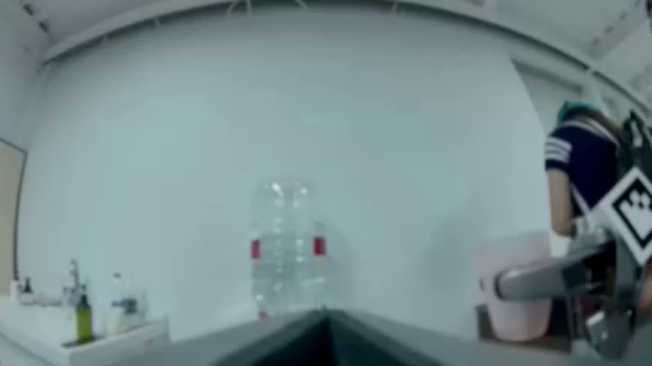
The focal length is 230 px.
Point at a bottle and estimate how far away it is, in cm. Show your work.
Location: (288, 249)
Edge pixels: (250, 249), (326, 245)
Size in pixels = sqrt((326 - 250)**2 + (249 - 245)**2) = 76 px
True size ~ 22.5 cm
Depth = focal length * true size / size in pixels = 230 * 22.5 / 76 = 68.1 cm
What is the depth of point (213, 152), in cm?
103.1
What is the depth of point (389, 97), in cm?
121.1
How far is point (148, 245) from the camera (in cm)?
86.8
